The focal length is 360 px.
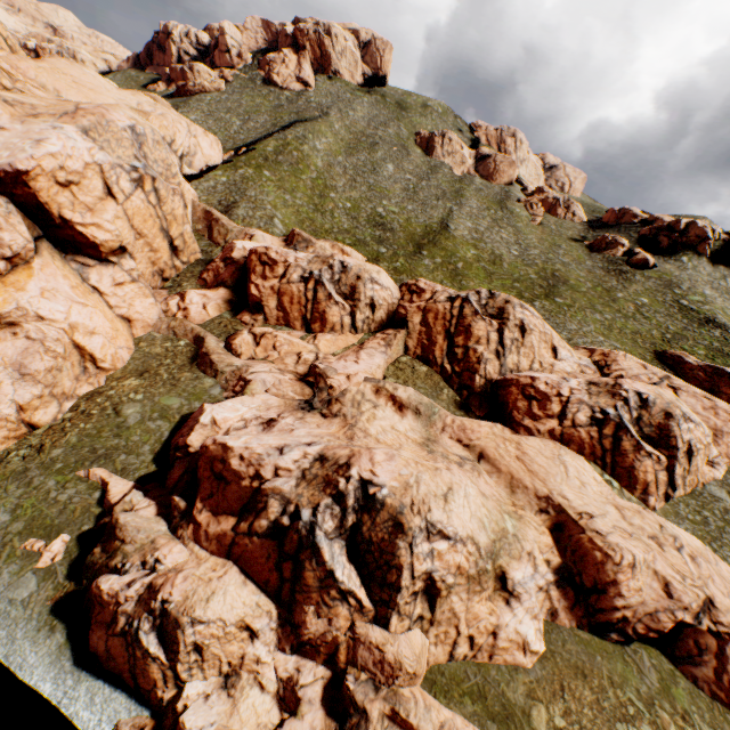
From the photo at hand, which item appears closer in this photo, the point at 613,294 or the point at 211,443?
the point at 211,443

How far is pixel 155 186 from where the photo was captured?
3700 cm

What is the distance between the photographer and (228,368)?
32.3 meters

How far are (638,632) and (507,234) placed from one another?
204 feet

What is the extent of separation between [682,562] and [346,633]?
20.4m

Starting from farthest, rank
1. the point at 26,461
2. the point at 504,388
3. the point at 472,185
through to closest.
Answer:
the point at 472,185 > the point at 504,388 > the point at 26,461

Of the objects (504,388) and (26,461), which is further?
(504,388)

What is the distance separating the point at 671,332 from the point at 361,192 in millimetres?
54510

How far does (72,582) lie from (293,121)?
279ft

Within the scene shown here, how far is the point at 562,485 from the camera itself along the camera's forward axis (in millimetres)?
25734

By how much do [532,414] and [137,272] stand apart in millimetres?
39313

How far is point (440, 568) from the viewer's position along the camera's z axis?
17.8m

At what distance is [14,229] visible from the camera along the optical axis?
1106 inches

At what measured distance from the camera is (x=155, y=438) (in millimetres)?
26344

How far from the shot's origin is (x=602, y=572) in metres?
20.6

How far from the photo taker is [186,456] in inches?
953

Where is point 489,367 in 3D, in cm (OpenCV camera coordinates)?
(1217, 28, 3556)

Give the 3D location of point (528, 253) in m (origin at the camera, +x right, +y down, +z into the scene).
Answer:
(28.73, -19.52, 64.06)

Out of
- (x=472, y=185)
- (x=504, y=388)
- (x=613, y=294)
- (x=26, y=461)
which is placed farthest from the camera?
(x=472, y=185)

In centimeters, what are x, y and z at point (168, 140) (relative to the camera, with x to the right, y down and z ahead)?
(-2751, -3134, 5103)

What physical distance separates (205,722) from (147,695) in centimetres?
329

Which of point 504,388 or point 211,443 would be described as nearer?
point 211,443

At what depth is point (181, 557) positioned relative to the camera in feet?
61.8
